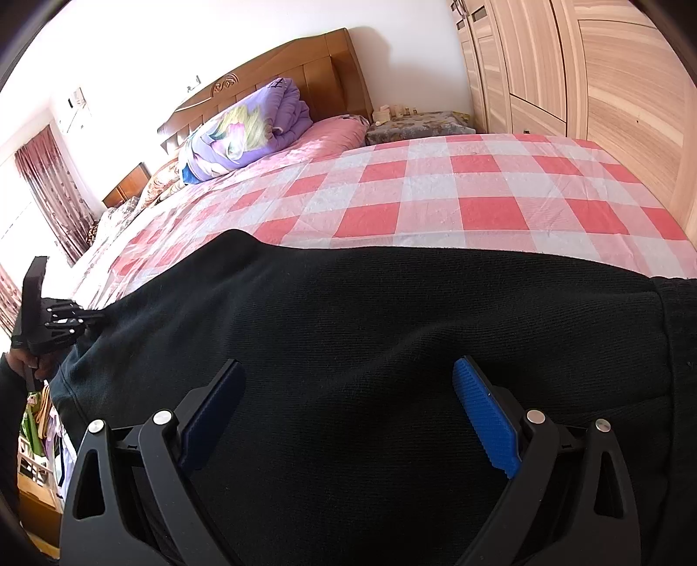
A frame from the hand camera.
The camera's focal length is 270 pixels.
**Question:** What depth does the camera see the cluttered nightstand at column 418, row 124 at, in metres? Roughly is fine.
**Answer:** 1.17 m

**Question:** Which sits in front relative to the camera, the purple folded quilt at column 248, row 126 or the wooden headboard at column 305, row 74?
**Answer:** the purple folded quilt

**Question:** What is the distance between the camera and the point at column 388, row 262, in metres? Roughly is fine.
**Answer:** 0.16 m

**Question:** What is the depth value of the point at column 208, row 111, in metres? Roughly is fine.
**Answer:** 1.45 m

